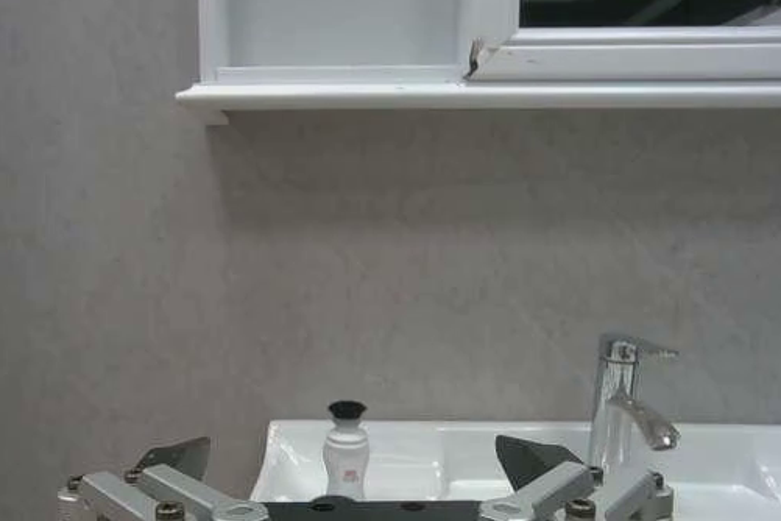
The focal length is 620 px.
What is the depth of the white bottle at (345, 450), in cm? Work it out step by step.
Actual size ≈ 4.1 cm
Endpoints: (323, 450), (368, 450)
Apparent size = 368 - 323 = 45 px
Distance = focal length × actual size / apparent size = 620 × 4.1 / 45 = 56.5 cm
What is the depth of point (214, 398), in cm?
79.0
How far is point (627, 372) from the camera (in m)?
0.653
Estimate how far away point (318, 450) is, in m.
0.745
